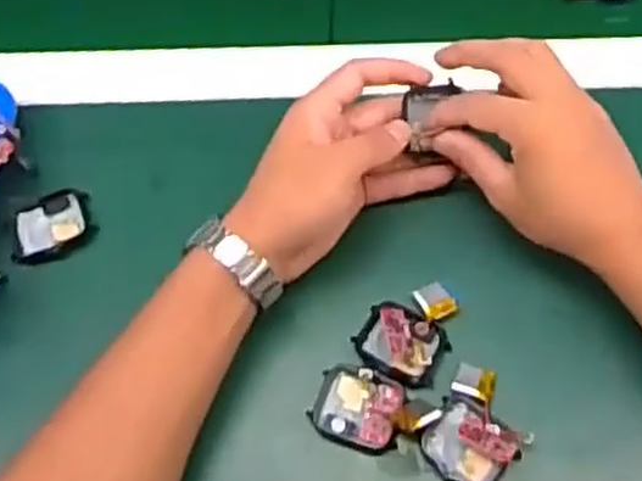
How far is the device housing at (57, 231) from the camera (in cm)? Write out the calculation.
Endpoints: (13, 226), (92, 226)
Real span ≈ 4.7 cm
Span in pixels = 92 − 13 = 79 px
Focal length ≈ 880 px
Depth = focal length × real span ÷ span in pixels = 880 × 4.7 ÷ 79 = 52.4 cm
